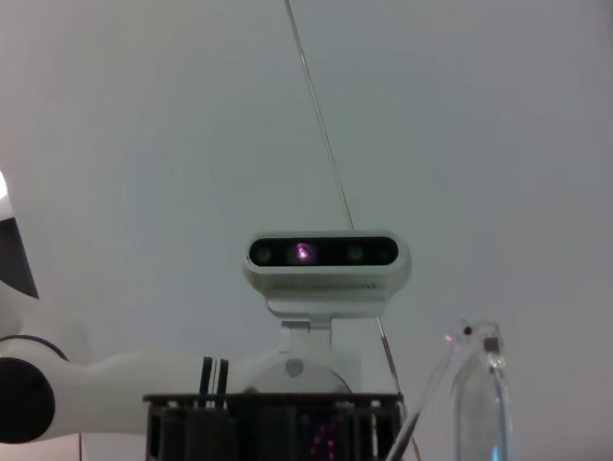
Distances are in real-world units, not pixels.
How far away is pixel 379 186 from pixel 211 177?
192 mm

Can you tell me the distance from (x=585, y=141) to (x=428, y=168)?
0.565 ft

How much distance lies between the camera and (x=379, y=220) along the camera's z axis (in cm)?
74.0

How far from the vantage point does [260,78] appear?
73.1cm

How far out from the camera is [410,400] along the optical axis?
0.76 m

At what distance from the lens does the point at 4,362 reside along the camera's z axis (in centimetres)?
39.3

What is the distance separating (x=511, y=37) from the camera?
718 mm

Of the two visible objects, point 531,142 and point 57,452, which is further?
point 57,452

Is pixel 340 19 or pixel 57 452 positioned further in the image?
pixel 57 452

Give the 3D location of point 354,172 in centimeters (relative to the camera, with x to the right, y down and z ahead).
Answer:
(5.4, -6.5, 73.6)

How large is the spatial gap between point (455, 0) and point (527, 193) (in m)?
0.23

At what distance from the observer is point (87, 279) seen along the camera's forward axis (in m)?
0.76

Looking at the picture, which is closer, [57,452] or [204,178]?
[204,178]

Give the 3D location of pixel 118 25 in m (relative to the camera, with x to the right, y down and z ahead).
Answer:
(-0.211, -0.231, 0.732)

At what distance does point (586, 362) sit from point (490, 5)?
41.0cm

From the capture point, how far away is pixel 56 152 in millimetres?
747

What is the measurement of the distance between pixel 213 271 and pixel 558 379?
0.41m

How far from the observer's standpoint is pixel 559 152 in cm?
72.7

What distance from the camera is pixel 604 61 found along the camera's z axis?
71.7cm

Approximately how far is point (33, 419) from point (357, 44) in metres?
0.51

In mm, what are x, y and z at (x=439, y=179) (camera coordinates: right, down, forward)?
(149, -58, 734)
